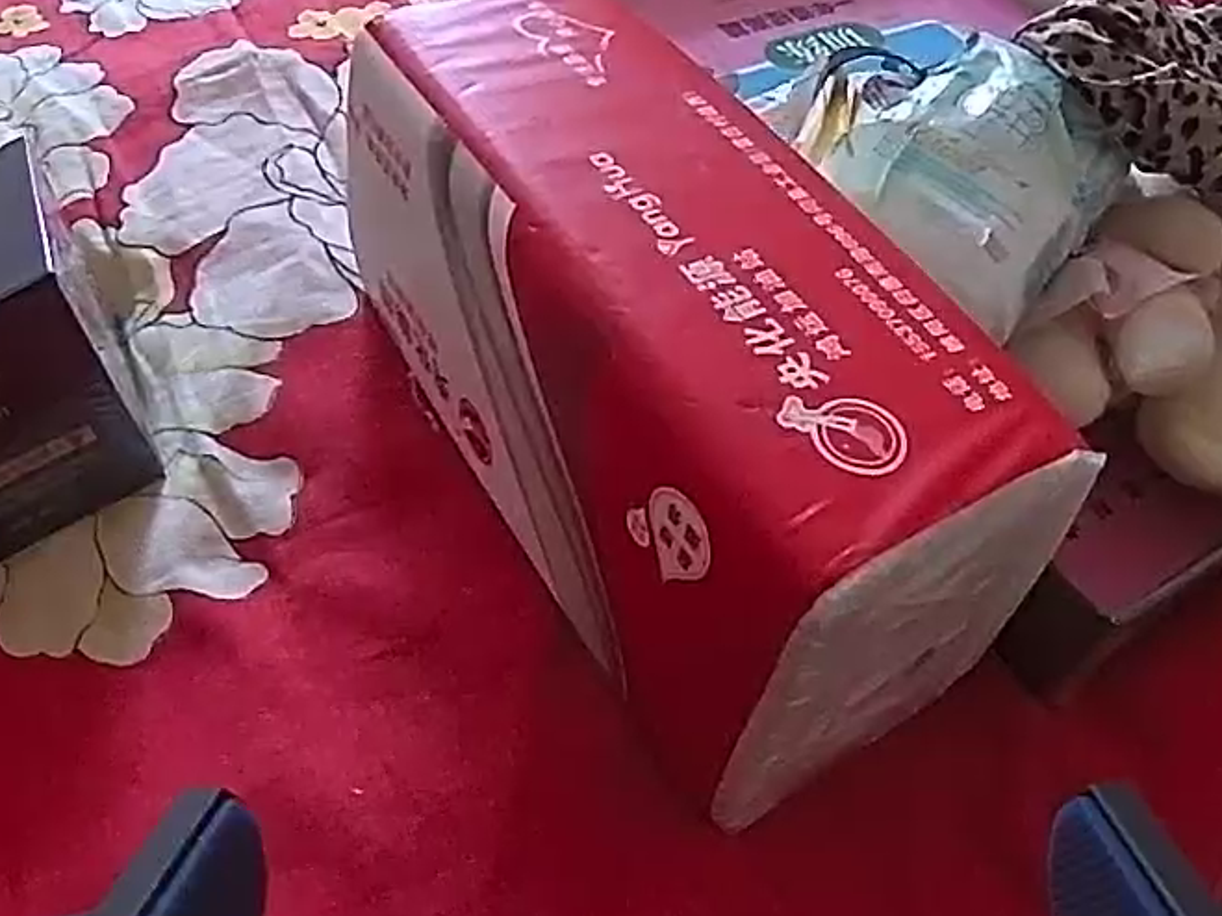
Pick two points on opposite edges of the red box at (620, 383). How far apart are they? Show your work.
Real span ≈ 9.8 cm
Edges: (482, 478), (862, 220)
Apparent span = √((862 - 482)² + (478 - 220)²) = 459 px
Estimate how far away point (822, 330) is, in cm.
19.6
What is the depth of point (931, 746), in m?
0.245
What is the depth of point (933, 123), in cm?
24.0
